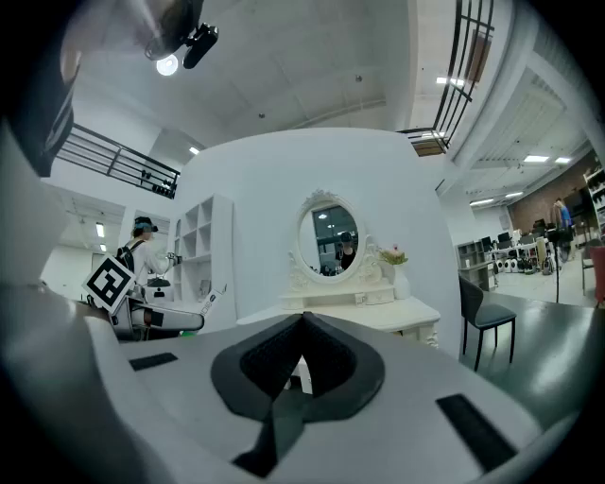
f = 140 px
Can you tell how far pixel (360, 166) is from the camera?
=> 101.3 cm
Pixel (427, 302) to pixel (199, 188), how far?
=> 292.5 cm
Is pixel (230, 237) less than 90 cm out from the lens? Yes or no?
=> No
